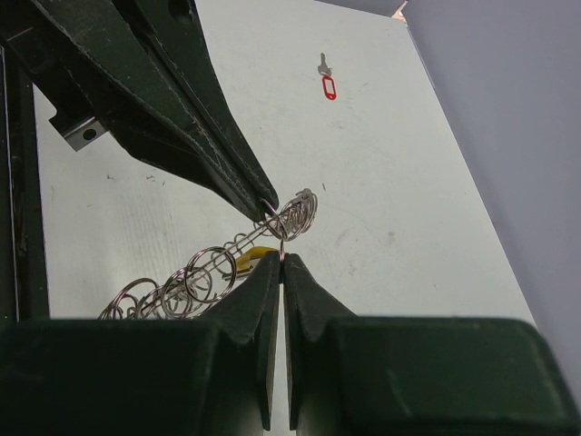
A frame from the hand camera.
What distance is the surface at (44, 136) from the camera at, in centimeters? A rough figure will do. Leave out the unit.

38

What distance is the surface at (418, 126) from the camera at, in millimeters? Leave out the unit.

678

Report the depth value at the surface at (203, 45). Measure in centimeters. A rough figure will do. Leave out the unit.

13

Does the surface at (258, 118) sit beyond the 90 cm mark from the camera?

No

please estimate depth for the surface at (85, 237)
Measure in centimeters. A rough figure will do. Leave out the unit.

36

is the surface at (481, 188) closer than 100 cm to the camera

Yes

